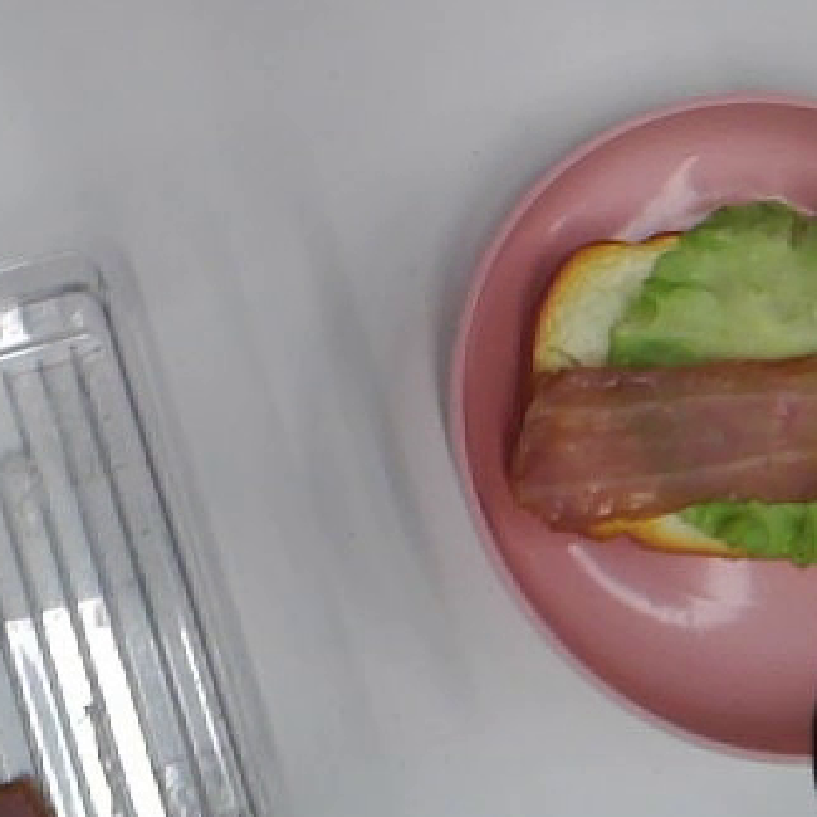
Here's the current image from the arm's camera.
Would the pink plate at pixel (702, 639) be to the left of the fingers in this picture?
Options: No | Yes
No
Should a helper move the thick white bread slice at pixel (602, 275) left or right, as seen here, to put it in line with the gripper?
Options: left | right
left
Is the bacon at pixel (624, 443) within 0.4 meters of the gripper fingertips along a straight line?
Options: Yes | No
Yes
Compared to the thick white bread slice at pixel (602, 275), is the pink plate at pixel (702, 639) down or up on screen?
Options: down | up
down
